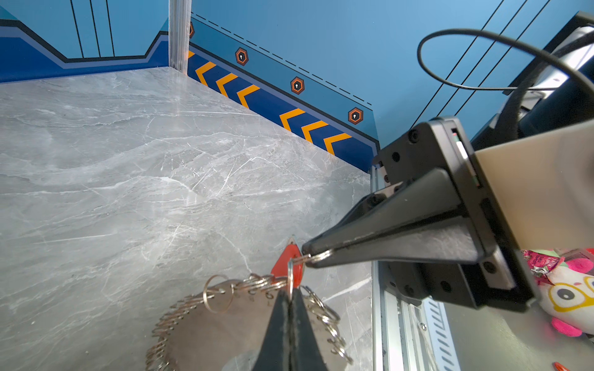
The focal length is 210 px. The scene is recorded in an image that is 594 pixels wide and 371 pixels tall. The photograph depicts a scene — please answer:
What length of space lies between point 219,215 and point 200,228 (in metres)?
0.035

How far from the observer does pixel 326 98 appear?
2.058 ft

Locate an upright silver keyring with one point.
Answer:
(291, 273)

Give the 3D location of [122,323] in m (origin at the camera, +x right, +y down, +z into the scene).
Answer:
(-0.159, 0.126, 0.197)

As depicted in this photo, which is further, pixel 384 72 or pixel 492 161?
pixel 384 72

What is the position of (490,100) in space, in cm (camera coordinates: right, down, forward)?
(49.4, -18.6, 50.8)

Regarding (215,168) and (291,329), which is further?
(215,168)

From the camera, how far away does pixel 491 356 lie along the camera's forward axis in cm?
32.2

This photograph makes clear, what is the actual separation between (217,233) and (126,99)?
1.248 ft

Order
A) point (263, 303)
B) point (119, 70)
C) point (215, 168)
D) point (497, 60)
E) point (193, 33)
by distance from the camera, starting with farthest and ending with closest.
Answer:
point (193, 33), point (119, 70), point (497, 60), point (215, 168), point (263, 303)

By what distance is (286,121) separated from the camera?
2.292ft

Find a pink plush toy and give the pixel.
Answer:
(571, 295)

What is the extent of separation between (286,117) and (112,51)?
0.484 m

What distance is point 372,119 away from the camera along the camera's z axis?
611 mm

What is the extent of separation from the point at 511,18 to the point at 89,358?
2.708 ft

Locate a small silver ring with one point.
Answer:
(318, 257)

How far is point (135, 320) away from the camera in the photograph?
0.203m

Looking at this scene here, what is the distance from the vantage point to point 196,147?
42.1 centimetres

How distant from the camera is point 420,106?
55.9 cm

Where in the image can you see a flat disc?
(225, 324)

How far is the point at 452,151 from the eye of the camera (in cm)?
11.3
